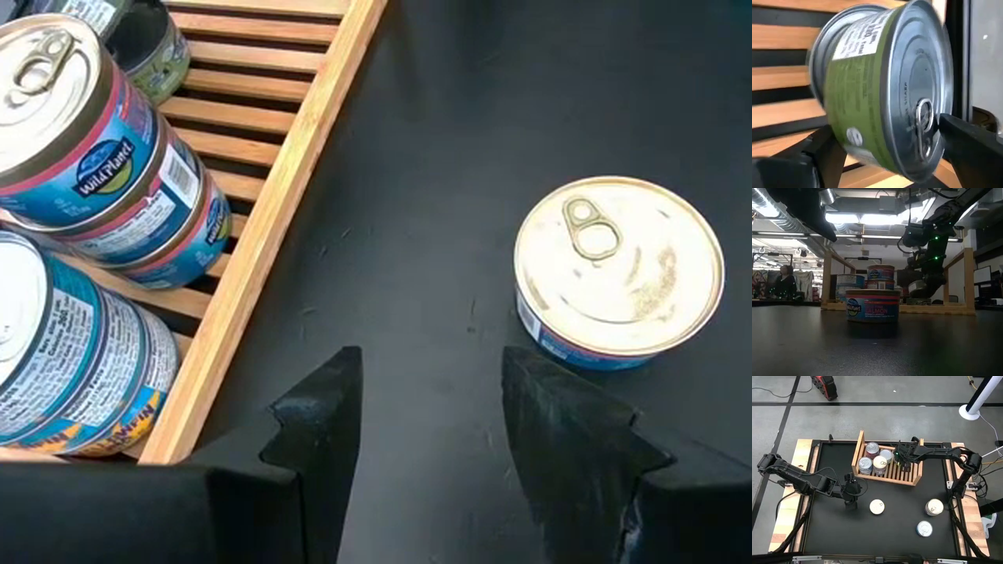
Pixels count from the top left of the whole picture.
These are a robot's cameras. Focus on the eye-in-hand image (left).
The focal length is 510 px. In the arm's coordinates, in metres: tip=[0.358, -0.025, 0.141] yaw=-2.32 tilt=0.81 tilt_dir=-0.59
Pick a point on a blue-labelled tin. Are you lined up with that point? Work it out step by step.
Blue-labelled tin: at (619, 269)
Going straight down, the gripper lands at: (460, 460)
Gap right in the picture ≈ 0.073 m
Gap up in the picture ≈ 0.068 m
Picture right, in the arm's axes = (cos(yaw), sin(yaw)) = (cos(-2.32), sin(-2.32)) = (-0.681, -0.732)
Picture up, in the arm's axes = (-sin(yaw), cos(yaw)) = (0.732, -0.681)
Move = gap right × picture right + gap up × picture up = 0.073 × (-0.681, -0.732) + 0.068 × (0.732, -0.681) = (0.000, -0.100) m
Target = tip + move = (0.358, -0.025) + (0.000, -0.100) = (0.358, -0.125) m
Distance to move = √(0.000² + (-0.100)²) = 0.100 m
Lined up (within 0.02 m)? 0.100 ≥ 0.02, so no
